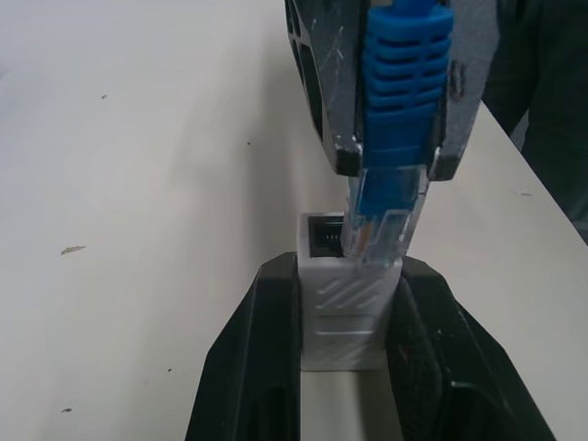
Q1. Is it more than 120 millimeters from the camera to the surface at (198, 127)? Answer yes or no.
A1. Yes

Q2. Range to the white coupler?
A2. 80 millimeters

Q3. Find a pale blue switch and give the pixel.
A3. This photo doesn't show any pale blue switch.

